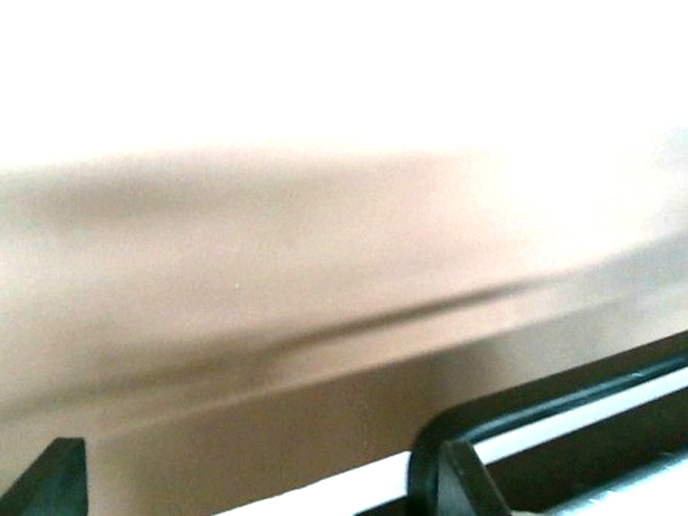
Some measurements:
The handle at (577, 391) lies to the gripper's right.
